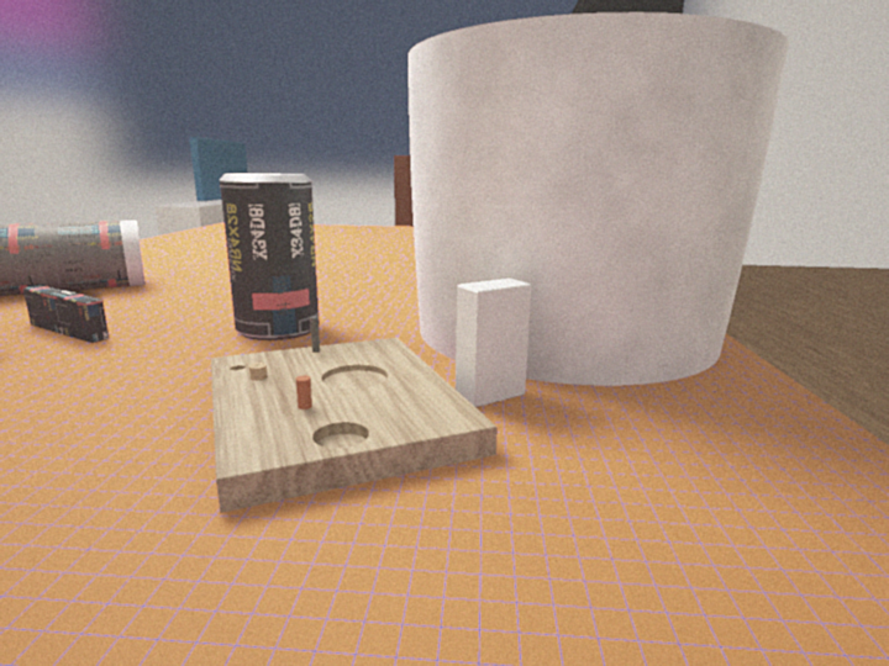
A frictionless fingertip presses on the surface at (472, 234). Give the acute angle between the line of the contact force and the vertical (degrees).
87°
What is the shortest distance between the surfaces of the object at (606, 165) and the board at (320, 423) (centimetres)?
3.0 centimetres
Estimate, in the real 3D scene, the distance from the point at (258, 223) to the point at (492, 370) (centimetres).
20.5 centimetres
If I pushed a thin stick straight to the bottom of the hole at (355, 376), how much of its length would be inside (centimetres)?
0.4 centimetres
